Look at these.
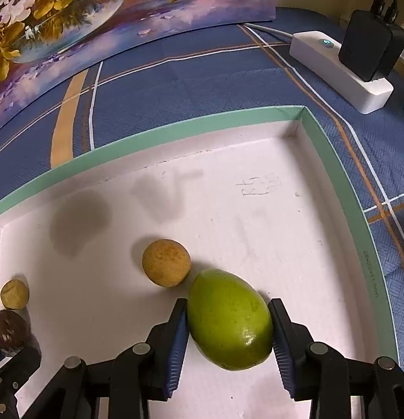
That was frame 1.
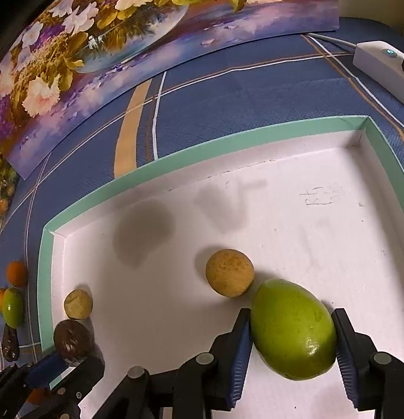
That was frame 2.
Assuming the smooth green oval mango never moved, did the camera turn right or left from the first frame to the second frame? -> left
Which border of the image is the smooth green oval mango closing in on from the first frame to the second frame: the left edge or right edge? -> right edge
